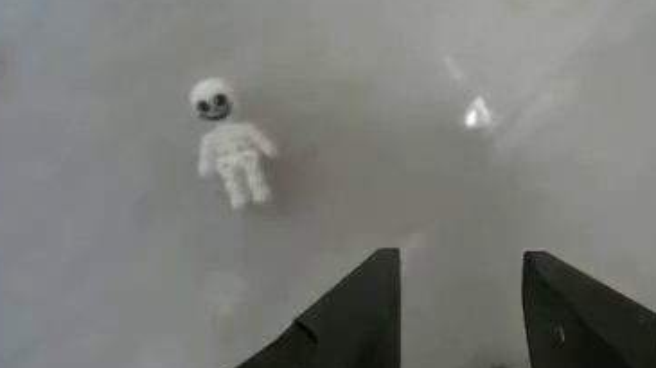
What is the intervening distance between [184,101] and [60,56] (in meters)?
0.033

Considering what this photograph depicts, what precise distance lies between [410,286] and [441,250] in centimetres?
1.4

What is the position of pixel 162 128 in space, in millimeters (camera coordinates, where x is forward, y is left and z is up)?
(167, 44, 15)

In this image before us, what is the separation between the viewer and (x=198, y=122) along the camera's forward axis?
6.56 inches

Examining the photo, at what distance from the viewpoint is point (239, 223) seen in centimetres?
17.1

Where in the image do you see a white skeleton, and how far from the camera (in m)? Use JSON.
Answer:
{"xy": [230, 151], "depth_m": 0.159}

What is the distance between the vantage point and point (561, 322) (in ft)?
0.266

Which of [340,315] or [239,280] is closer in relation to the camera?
[340,315]

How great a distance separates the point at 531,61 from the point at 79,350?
0.154m

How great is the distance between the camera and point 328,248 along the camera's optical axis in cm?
17.3

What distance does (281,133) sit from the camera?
16.8 centimetres

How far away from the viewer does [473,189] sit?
17.2cm

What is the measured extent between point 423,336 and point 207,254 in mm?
69

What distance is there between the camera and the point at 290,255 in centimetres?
17.3

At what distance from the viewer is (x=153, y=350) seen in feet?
0.580

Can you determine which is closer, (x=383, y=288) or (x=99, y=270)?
(x=383, y=288)

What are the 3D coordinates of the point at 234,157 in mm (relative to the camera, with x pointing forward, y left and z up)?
(159, 24, 7)

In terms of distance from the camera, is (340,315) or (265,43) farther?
(265,43)
